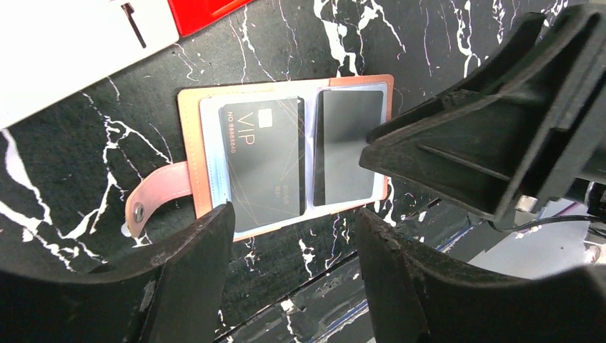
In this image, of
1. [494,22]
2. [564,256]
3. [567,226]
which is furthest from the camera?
[564,256]

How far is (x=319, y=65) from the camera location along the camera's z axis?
8.30 inches

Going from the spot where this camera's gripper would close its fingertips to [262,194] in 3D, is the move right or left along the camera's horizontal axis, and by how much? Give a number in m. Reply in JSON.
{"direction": "left", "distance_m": 0.021}

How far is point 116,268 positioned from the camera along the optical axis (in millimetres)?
75

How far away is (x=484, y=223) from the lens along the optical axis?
39.1 cm

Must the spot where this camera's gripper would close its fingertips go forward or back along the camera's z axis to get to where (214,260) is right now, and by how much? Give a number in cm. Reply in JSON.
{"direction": "back", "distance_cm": 3.3}

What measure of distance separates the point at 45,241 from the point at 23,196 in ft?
0.088

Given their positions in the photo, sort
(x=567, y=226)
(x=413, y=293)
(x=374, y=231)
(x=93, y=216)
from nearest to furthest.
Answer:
(x=413, y=293) < (x=374, y=231) < (x=93, y=216) < (x=567, y=226)

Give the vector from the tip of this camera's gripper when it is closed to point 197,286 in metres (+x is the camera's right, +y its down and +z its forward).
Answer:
(-0.030, 0.018, -0.051)

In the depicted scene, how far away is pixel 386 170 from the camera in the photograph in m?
0.188

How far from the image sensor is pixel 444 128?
0.168 metres

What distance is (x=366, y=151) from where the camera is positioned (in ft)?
0.621

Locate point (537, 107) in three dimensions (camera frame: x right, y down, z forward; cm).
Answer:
(11.2, -3.1, 14.3)

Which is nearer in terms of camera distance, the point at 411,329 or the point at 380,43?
the point at 411,329

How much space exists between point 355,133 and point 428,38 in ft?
0.346

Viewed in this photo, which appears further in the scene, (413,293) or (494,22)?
(494,22)

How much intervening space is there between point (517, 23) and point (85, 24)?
8.75 inches

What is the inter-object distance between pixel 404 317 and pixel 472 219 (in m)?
0.346

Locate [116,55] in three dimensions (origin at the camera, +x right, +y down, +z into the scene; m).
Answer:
(-0.074, -0.049, 0.125)

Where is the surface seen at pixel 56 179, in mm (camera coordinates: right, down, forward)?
(-123, 3, 156)

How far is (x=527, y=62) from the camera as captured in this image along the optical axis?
0.137m

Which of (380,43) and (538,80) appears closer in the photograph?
(538,80)

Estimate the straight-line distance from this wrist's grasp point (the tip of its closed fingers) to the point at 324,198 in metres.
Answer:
0.088

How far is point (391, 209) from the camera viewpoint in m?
0.295

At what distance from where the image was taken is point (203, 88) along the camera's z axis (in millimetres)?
178

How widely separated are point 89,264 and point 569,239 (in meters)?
0.755

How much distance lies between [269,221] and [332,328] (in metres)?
0.157
